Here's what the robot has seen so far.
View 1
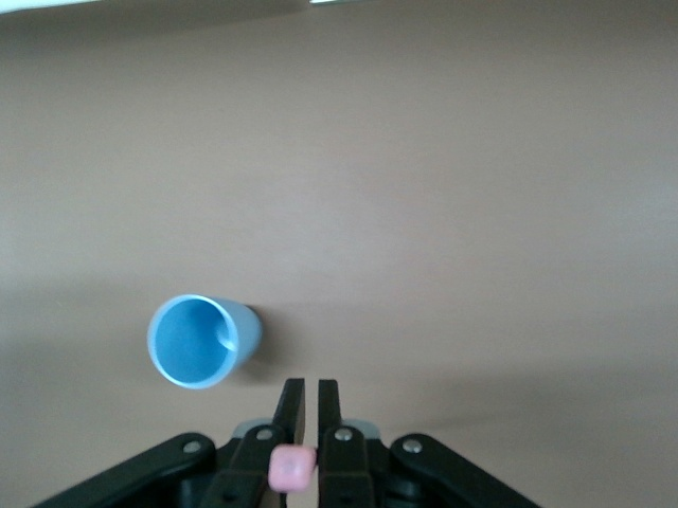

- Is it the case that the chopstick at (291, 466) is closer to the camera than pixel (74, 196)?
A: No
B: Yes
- B: Yes
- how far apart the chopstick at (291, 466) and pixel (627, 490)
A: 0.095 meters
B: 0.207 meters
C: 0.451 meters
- C: 0.451 meters
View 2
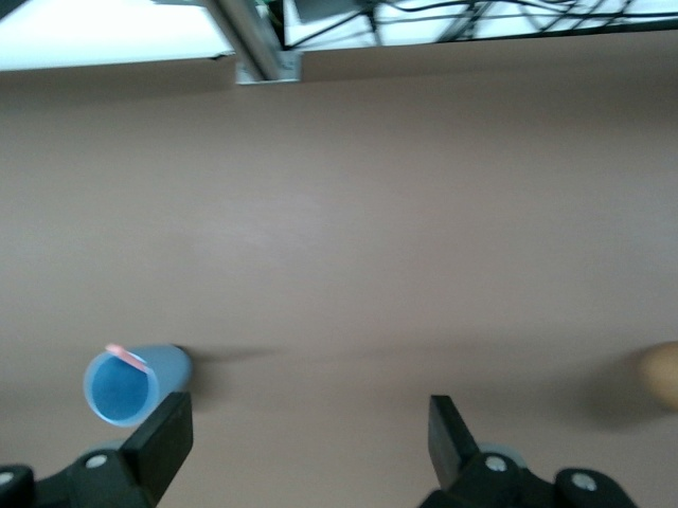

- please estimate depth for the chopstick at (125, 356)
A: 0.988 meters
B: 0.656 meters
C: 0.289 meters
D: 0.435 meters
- D: 0.435 meters
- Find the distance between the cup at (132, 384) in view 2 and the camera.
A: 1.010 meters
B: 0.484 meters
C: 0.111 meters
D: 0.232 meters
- B: 0.484 meters
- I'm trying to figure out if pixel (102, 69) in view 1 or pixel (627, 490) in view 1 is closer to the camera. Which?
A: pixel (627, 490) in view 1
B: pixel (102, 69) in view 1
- A: pixel (627, 490) in view 1
